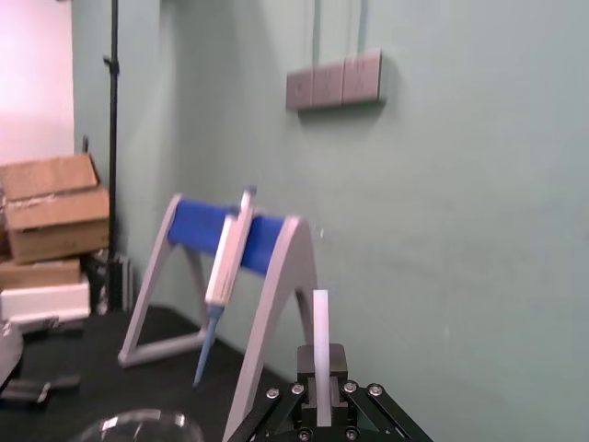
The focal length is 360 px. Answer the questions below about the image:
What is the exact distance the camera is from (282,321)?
0.954m

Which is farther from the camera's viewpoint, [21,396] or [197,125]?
[197,125]

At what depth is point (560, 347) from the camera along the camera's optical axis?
53.9cm

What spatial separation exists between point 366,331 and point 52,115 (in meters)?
2.421

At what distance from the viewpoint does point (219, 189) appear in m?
1.156

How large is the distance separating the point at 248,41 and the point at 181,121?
42.4 cm

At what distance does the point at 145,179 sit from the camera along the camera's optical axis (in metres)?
1.549

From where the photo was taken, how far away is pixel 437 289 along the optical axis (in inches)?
26.34

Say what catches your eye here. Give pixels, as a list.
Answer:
- rod (320,322)

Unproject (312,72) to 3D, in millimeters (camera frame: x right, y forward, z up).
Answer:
(32, 814, 348)

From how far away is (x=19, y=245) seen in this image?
1581mm

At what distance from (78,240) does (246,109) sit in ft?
3.828

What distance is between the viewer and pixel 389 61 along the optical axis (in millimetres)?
715

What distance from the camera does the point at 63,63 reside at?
2.236 m

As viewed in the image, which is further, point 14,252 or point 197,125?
point 14,252

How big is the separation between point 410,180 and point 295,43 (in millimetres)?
469

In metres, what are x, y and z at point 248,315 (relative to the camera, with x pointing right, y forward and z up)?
(-0.144, 1.066, -0.260)

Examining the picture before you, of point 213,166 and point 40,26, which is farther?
point 40,26
